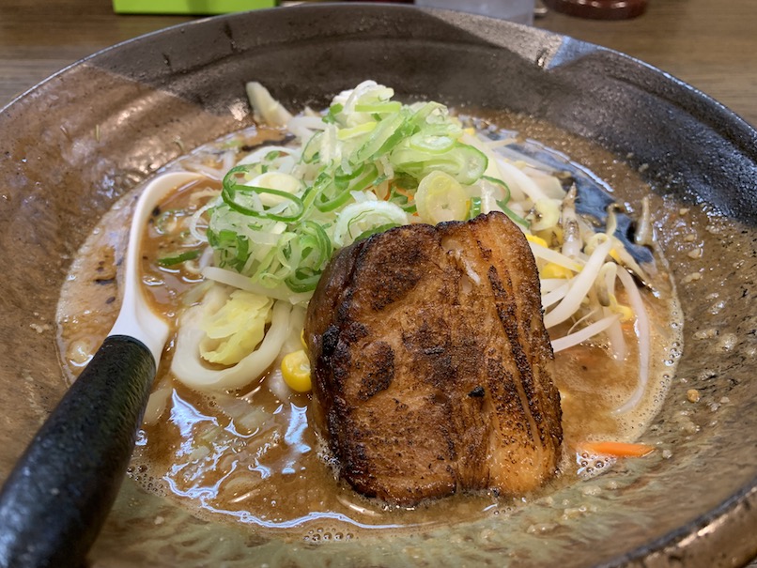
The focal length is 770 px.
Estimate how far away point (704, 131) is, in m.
0.279
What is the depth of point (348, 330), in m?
0.200
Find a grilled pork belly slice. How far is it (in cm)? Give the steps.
Pixel: (435, 362)
Endpoints: (415, 224), (455, 489)
Apparent size = √((455 - 415)² + (489 - 224)²) = 268 px
Physical size ≈ 7.0 cm
Depth = focal length × physical size / apparent size = 770 × 7.0 / 268 = 20.1 cm
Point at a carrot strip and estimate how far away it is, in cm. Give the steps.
Pixel: (617, 449)
Endpoints: (579, 447), (653, 451)
Apparent size = √((653 - 579)² + (451 - 447)²) = 74 px
Physical size ≈ 2.1 cm
Depth = focal length × physical size / apparent size = 770 × 2.1 / 74 = 21.9 cm
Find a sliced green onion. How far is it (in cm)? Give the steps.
Pixel: (254, 204)
Endpoints: (224, 185), (301, 215)
Apparent size = √((301 - 224)² + (215 - 185)²) = 83 px
Physical size ≈ 2.6 cm
Depth = focal length × physical size / apparent size = 770 × 2.6 / 83 = 24.1 cm
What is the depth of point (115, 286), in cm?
25.9
